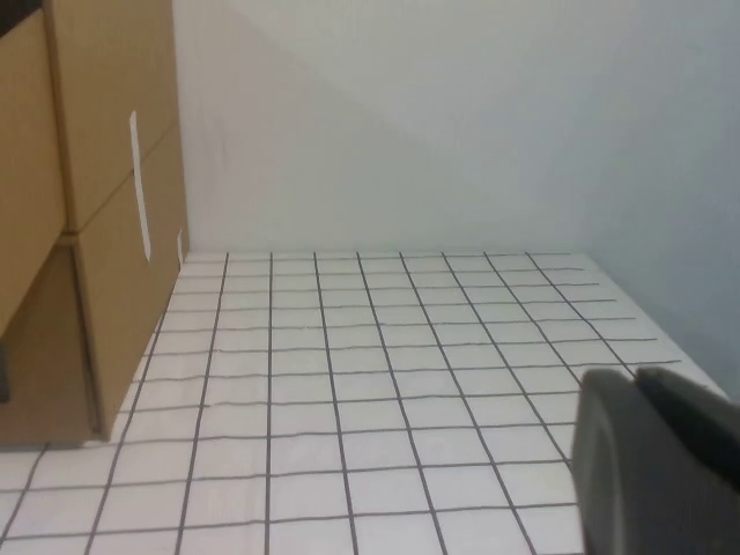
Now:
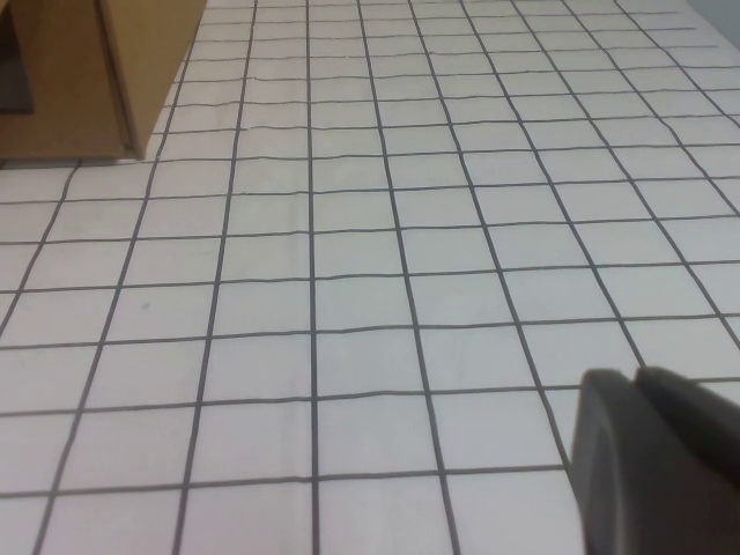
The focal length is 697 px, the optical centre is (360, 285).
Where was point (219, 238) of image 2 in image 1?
[176, 531]
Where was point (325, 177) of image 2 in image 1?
[282, 458]
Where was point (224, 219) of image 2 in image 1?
[183, 508]
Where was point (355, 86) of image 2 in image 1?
[313, 357]
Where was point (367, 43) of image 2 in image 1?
[324, 313]
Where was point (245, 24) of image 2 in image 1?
[214, 294]
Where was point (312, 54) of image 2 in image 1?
[274, 325]
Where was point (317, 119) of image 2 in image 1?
[277, 394]
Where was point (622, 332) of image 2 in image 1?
out of view
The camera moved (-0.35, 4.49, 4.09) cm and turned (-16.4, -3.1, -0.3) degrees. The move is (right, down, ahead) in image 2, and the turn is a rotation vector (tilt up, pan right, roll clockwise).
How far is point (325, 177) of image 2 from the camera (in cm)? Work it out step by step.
Same point in image 1: (282, 458)
Lens distortion: small
Without the rotation = (282, 458) rotated by (16.4, 3.1, 0.3) degrees = (322, 254)
Parallax in y = 254 - 177 = 77 px
Pixels from centre = 254 - 285 = -31 px
Depth = (focal length * move down - pixels from centre * move ahead) / parallax = (697 * 4.49 - (-31) * 4.09) / 77 = (3129.53 - (-126.79)) / 77 = 3256.32 / 77 = 42.3 cm
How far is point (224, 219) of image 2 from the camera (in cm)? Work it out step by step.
Same point in image 1: (183, 508)
Lens distortion: small
Without the rotation = (183, 508) rotated by (16.4, 3.1, 0.3) degrees = (230, 299)
Parallax in y = 299 - 219 = 80 px
Pixels from centre = 299 - 285 = 14 px
Depth = (focal length * move down - pixels from centre * move ahead) / parallax = (697 * 4.49 - 14 * 4.09) / 80 = (3129.53 - 57.26) / 80 = 3072.27 / 80 = 38.4 cm
